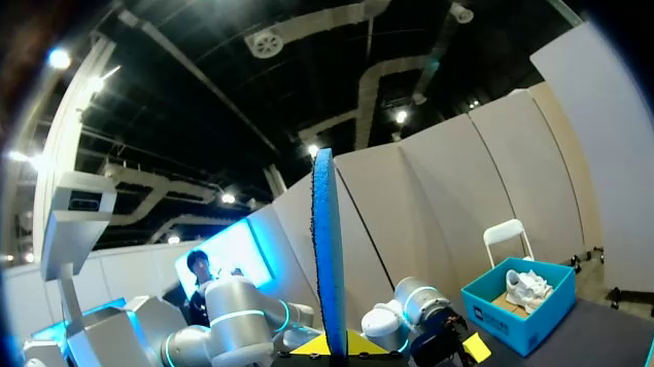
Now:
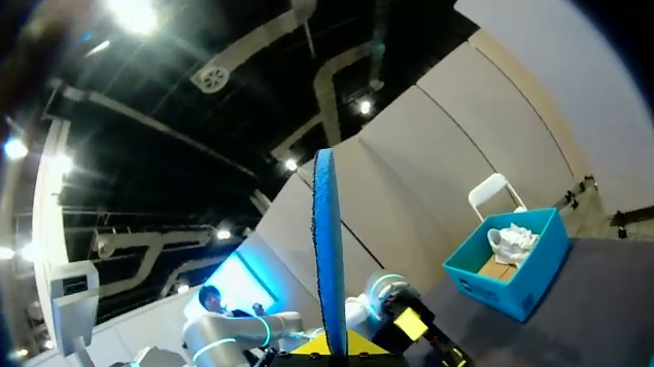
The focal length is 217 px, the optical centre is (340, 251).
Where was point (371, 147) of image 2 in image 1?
[408, 159]
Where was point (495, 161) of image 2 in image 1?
[518, 208]
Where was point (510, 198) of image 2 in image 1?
[520, 246]
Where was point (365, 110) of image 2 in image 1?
[400, 119]
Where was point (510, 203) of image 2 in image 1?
[519, 250]
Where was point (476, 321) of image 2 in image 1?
hidden
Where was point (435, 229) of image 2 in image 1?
[443, 254]
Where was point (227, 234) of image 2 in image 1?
[231, 199]
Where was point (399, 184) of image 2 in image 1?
[423, 201]
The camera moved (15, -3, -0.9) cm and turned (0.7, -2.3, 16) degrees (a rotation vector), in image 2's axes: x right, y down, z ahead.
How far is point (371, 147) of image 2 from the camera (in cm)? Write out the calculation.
Same point in image 1: (408, 159)
Lens distortion: too large to triangulate
Estimated depth ≈ 186.2 cm
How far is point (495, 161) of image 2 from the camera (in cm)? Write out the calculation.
Same point in image 1: (518, 208)
Lens distortion: too large to triangulate
Estimated depth ≈ 150.2 cm
